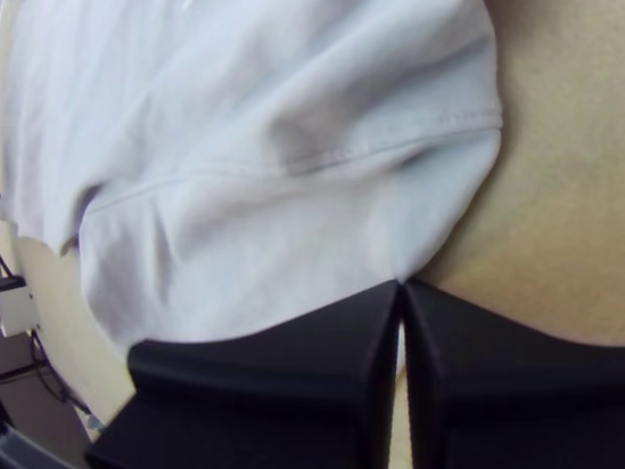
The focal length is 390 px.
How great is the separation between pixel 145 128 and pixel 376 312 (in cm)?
13.2

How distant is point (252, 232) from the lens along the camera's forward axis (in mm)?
132

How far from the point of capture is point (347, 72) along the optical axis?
0.096m

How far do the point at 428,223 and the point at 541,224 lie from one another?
30mm

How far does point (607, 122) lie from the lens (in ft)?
0.242

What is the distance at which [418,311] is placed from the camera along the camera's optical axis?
7.5 centimetres

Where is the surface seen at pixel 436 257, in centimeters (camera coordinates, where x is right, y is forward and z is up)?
(3.4, 10.3, -0.7)

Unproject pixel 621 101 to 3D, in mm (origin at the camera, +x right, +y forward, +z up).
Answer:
(75, 70, 32)

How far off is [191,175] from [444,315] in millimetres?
104

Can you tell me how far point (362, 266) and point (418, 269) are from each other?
0.054ft

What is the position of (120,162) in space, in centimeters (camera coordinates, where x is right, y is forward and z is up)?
(-9.4, 16.9, 3.1)

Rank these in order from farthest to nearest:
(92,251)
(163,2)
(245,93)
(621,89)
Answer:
(92,251), (163,2), (245,93), (621,89)

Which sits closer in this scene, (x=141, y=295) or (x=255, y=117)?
(x=255, y=117)

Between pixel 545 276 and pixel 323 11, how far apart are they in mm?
98

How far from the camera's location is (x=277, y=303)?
0.438 feet

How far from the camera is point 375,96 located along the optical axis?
98 millimetres

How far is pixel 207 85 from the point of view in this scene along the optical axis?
130mm

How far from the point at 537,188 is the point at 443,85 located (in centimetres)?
3.6

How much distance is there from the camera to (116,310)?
18.8cm

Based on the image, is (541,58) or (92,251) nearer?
(541,58)

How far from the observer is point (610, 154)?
0.075 m

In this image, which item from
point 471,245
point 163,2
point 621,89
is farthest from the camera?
point 163,2

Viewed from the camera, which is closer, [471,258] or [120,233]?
[471,258]
